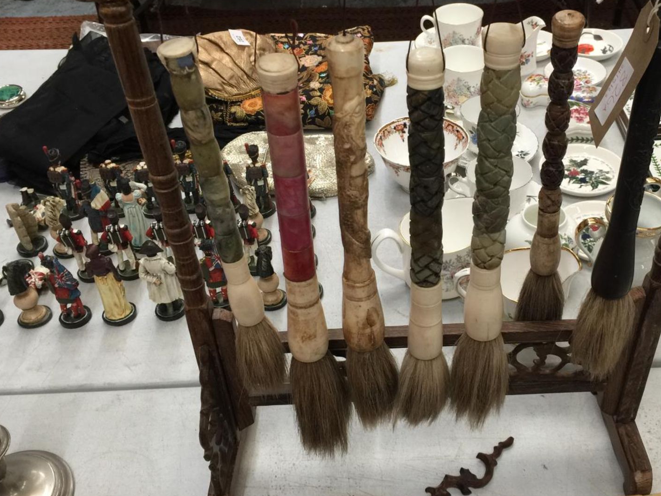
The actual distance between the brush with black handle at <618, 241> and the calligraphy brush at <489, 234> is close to 0.13 m.
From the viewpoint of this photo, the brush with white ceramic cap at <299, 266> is 0.85 m away.
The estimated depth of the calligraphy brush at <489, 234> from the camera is 0.83 m.
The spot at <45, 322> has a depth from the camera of 1.16 m.
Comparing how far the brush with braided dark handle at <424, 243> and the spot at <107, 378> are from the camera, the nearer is the brush with braided dark handle at <424, 243>.
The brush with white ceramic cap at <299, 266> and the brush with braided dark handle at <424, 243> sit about 0.10 m from each other.
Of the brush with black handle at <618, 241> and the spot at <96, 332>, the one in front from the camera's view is the brush with black handle at <618, 241>.
